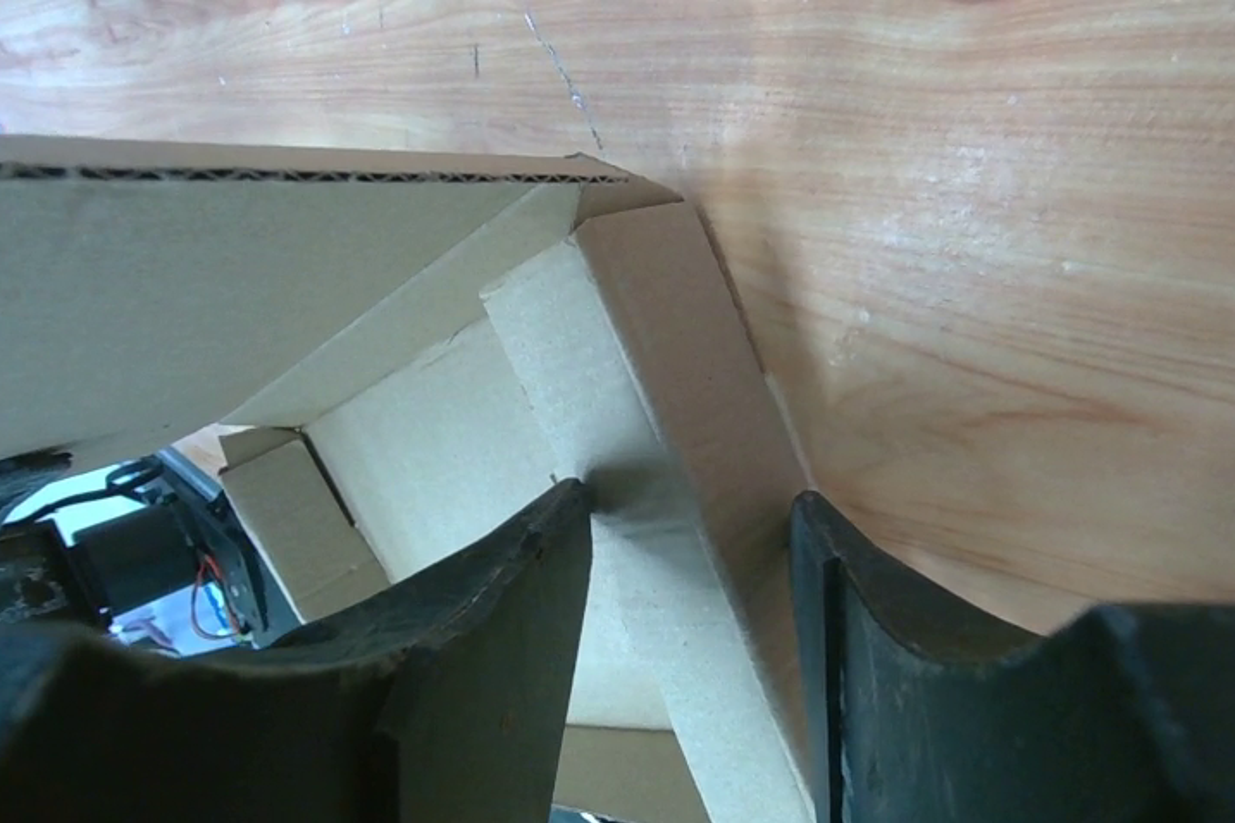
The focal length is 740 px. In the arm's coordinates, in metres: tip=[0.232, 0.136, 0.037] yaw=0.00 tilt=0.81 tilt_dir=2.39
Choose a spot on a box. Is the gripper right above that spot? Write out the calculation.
Box: pixel (229, 305)
Going straight down, the gripper lands at: (688, 498)
Offset right in the image ≈ -0.056 m
Offset up in the image ≈ 0.042 m
Image right, in the arm's axes = (cos(yaw), sin(yaw)) = (cos(0.00), sin(0.00)) = (1.000, 0.000)
Image up, in the arm's axes = (-sin(yaw), cos(yaw)) = (0.000, 1.000)
Move = offset right · image right + offset up · image up = -0.056 · (1.000, 0.000) + 0.042 · (0.000, 1.000) = (-0.056, 0.042) m
Goal = tip + move = (0.232, 0.136) + (-0.056, 0.042) = (0.176, 0.178) m
Distance to move = √((-0.056)² + 0.042²) = 0.070 m
Lined up (within 0.02 m)? 0.070 ≥ 0.02, so no
